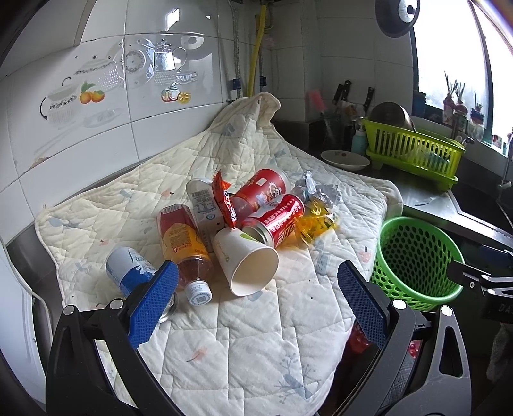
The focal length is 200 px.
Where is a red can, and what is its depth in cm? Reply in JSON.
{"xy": [276, 221], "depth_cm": 29.2}
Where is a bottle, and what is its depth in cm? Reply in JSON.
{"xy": [183, 243], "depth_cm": 24.6}
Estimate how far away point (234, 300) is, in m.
0.238
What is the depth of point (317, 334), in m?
0.190
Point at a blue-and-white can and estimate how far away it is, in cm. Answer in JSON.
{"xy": [128, 272], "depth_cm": 19.5}
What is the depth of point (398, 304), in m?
0.060
